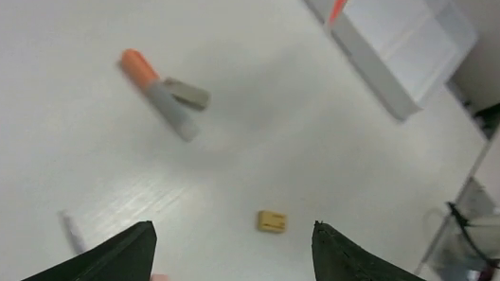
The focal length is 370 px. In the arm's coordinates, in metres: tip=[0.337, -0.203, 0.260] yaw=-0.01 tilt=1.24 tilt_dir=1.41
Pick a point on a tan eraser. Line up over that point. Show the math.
Tan eraser: at (272, 221)
Spot straight below the gripper: (138, 280)
Gap right in the image ≈ 0.144 m
Gap up in the image ≈ 0.068 m
Image right, in the arm's axes = (cos(yaw), sin(yaw)) = (cos(-0.01), sin(-0.01)) = (1.000, -0.010)
Image up, in the arm's axes = (-sin(yaw), cos(yaw)) = (0.010, 1.000)
Move = gap right × image right + gap up × image up = 0.144 × (1.000, -0.010) + 0.068 × (0.010, 1.000) = (0.145, 0.067) m
New position = tip + move = (0.337, -0.203) + (0.145, 0.067) = (0.482, -0.136) m
Length of the move = √(0.145² + 0.067²) = 0.160 m
Lined up before the move (within 0.02 m)? 0.160 ≥ 0.02, so no
